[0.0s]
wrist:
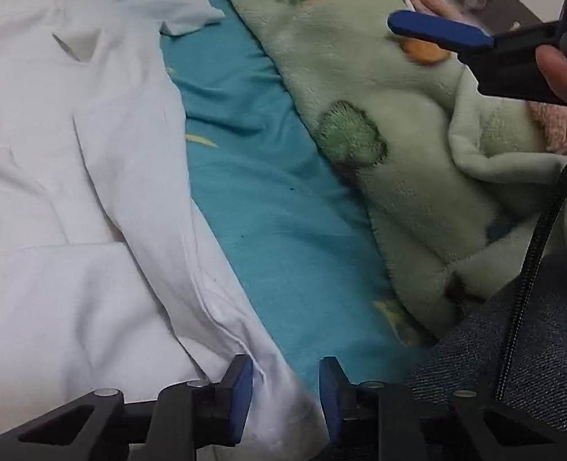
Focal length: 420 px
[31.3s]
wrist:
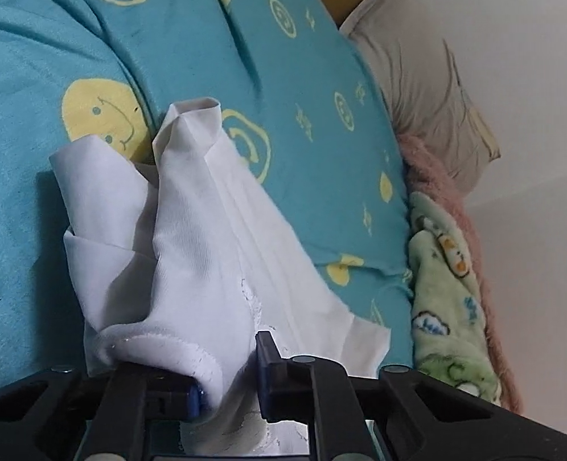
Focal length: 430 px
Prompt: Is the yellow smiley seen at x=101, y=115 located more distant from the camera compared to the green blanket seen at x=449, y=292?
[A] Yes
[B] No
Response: B

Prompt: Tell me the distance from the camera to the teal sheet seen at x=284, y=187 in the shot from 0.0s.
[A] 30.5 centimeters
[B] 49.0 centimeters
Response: A

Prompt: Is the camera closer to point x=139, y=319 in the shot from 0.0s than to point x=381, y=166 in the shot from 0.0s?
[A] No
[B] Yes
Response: B

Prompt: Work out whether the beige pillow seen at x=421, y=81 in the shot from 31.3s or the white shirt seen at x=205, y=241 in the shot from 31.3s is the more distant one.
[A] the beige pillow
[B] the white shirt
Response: A

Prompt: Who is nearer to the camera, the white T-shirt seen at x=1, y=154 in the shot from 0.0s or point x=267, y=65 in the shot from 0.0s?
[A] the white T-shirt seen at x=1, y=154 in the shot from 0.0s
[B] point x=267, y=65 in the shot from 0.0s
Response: A

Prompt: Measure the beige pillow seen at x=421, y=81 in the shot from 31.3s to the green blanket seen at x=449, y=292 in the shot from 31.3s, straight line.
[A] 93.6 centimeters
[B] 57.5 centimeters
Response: B

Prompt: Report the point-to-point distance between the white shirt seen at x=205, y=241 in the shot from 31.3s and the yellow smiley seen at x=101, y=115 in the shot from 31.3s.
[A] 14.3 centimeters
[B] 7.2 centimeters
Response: A

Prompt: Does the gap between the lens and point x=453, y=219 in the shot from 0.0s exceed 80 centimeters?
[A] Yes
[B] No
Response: B

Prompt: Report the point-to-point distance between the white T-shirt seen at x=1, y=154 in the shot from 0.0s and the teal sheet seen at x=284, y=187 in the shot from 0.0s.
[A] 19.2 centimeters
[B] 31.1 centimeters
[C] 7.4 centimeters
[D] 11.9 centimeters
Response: A

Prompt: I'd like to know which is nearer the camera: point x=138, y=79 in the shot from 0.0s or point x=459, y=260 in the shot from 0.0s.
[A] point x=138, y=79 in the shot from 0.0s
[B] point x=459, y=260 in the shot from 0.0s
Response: A

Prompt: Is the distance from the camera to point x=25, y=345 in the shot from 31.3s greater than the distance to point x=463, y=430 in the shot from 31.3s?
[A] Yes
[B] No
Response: A

